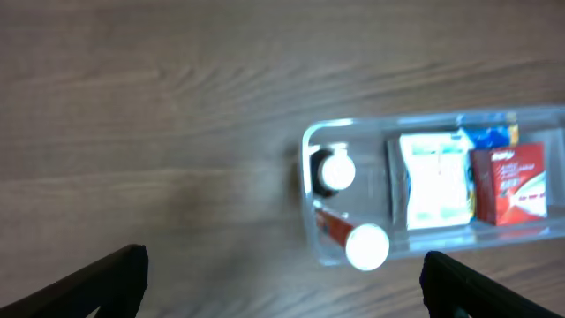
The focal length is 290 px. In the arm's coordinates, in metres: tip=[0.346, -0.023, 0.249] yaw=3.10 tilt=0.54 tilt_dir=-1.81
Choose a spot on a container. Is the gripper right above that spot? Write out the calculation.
Container: at (357, 136)
Where the gripper would land: (258, 202)
Error right in the image ≈ 0.127 m
Error up in the image ≈ 0.084 m
Image right, in the arm's axes = (cos(yaw), sin(yaw)) = (cos(3.10), sin(3.10)) = (-0.999, 0.042)
Image up, in the arm's axes = (-sin(yaw), cos(yaw)) = (-0.042, -0.999)
Move = error right × image right + error up × image up = 0.127 × (-0.999, 0.042) + 0.084 × (-0.042, -0.999) = (-0.130, -0.079) m
Target = tip + move = (0.346, -0.023) + (-0.130, -0.079) = (0.216, -0.102) m
Distance to move = √((-0.130)² + (-0.079)²) = 0.152 m
Lined up (within 0.02 m)? 0.152 ≥ 0.02, so no
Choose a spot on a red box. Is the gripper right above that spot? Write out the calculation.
Red box: at (508, 169)
Where the gripper would land: (258, 202)
Error right in the image ≈ 0.272 m
Error up in the image ≈ 0.041 m
Image right, in the arm's axes = (cos(yaw), sin(yaw)) = (cos(3.10), sin(3.10)) = (-0.999, 0.042)
Image up, in the arm's axes = (-sin(yaw), cos(yaw)) = (-0.042, -0.999)
Move = error right × image right + error up × image up = 0.272 × (-0.999, 0.042) + 0.041 × (-0.042, -0.999) = (-0.273, -0.030) m
Target = tip + move = (0.346, -0.023) + (-0.273, -0.030) = (0.073, -0.053) m
Distance to move = √((-0.273)² + (-0.030)²) = 0.275 m
Lined up (within 0.02 m)? 0.275 ≥ 0.02, so no
